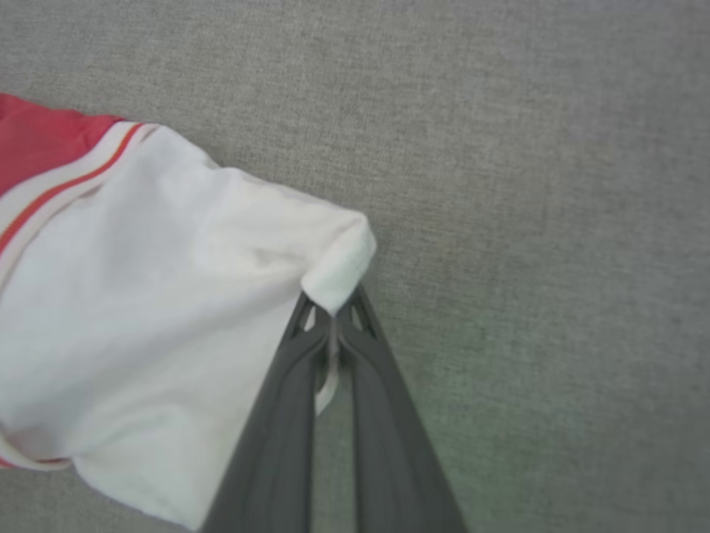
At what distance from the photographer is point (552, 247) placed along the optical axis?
120mm

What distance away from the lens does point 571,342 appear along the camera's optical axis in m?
0.116

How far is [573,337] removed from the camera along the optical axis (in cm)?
11.6

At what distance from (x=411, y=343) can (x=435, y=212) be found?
4.4 cm

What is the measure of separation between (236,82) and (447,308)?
113 mm

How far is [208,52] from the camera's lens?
13.5 centimetres

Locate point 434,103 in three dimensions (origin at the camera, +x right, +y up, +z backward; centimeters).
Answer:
(2.8, 5.8, -12.8)

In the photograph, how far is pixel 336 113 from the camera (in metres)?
0.128

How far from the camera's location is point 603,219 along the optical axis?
0.396 ft

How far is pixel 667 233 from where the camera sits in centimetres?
12.0

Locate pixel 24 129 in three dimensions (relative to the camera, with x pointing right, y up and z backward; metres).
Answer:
(-0.115, 0.048, -0.113)

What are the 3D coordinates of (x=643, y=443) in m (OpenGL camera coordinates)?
(0.088, -0.054, -0.113)

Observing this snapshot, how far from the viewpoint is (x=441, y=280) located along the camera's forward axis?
0.392 feet

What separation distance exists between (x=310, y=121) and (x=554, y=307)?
103 millimetres

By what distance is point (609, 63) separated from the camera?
0.129 m

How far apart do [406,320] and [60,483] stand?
0.138 m

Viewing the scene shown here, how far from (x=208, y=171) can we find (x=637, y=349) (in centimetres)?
14.6

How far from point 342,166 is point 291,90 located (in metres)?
0.036
